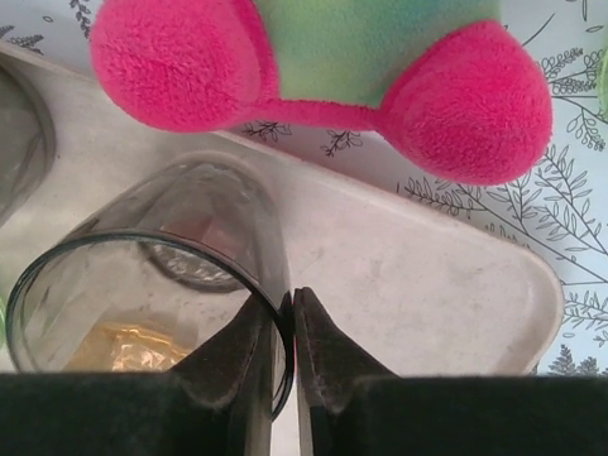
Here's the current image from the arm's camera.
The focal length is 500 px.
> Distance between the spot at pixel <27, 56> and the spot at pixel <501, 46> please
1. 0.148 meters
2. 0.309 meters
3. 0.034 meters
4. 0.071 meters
1
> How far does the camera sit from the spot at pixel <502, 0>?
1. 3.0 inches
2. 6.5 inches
2
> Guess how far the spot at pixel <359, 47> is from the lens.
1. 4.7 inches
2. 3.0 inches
1
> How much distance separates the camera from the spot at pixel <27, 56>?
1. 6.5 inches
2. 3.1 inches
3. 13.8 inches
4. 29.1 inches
1
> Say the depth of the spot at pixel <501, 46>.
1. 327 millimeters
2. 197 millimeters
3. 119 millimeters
3
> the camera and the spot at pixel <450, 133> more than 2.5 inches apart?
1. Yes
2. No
1
